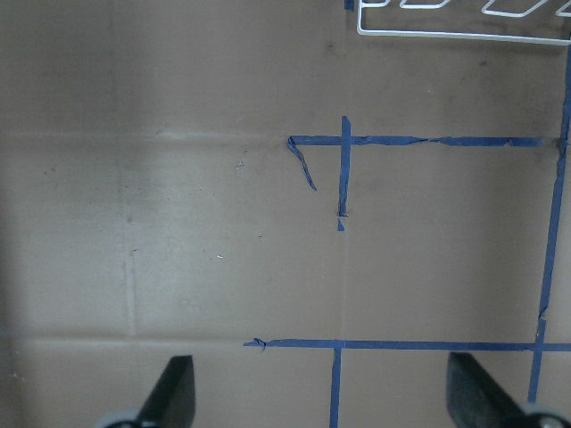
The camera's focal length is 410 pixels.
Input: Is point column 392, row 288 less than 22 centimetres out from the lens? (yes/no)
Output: No
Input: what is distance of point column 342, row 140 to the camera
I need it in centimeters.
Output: Approx. 45.8 centimetres
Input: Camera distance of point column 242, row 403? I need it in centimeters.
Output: Approx. 51.4 centimetres
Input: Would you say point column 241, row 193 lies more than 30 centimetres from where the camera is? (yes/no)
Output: Yes
